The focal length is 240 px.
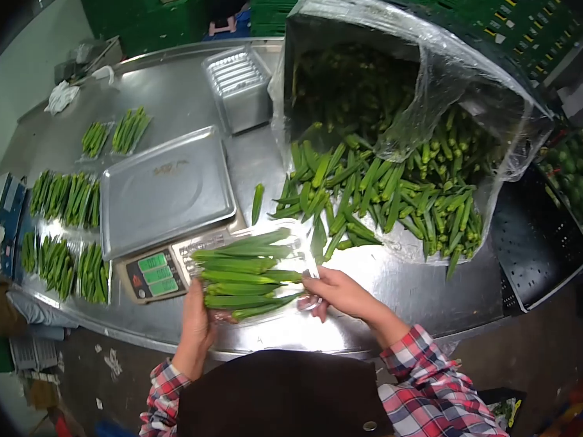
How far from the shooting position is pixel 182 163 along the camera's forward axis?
1.624 ft

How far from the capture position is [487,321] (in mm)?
472

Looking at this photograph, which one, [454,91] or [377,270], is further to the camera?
[377,270]

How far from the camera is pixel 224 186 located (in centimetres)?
47.1

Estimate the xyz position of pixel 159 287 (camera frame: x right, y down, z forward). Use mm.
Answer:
(-302, 152, 467)

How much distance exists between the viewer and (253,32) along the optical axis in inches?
57.75

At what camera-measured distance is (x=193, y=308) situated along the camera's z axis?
331 mm

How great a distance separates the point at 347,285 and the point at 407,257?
283mm

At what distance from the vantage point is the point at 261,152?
64.2 cm

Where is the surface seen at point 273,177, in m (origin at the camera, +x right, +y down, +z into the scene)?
(-0.046, -0.104, 0.613)

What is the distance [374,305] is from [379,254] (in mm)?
236

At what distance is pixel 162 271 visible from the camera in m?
0.47

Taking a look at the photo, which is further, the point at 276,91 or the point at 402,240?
the point at 402,240

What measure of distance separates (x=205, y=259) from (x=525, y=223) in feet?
4.24

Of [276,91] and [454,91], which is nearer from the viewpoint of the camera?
[454,91]

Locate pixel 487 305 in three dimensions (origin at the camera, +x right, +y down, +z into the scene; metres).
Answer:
(0.557, 0.256, 0.486)

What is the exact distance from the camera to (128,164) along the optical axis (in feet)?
1.57

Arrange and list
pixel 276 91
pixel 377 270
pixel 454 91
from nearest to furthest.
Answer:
pixel 454 91
pixel 276 91
pixel 377 270

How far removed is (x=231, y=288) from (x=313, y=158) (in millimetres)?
356

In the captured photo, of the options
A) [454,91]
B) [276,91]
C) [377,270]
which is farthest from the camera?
[377,270]

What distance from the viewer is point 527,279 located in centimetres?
60.0

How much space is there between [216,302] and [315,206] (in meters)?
0.31

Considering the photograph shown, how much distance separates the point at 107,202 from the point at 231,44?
74.5 centimetres
